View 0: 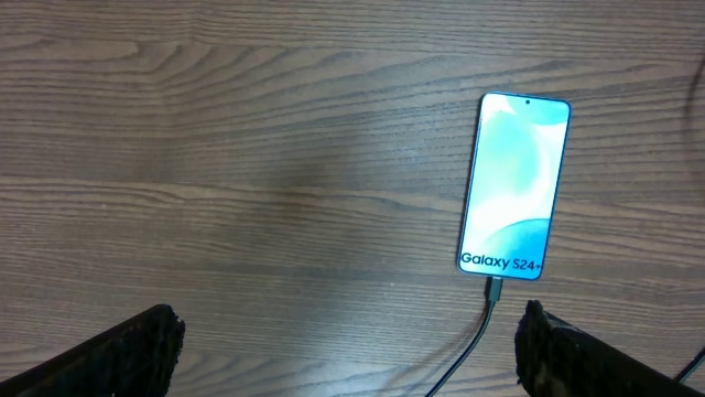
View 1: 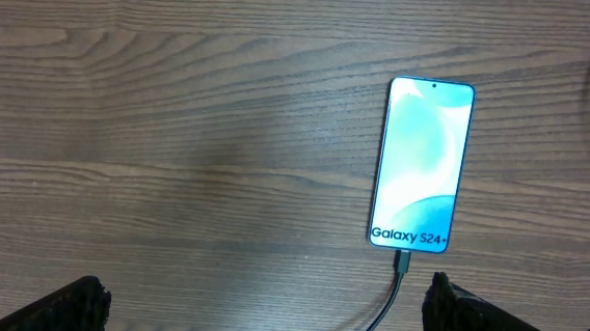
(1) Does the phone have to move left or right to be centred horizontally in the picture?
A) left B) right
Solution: A
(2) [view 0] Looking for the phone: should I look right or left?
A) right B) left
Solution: A
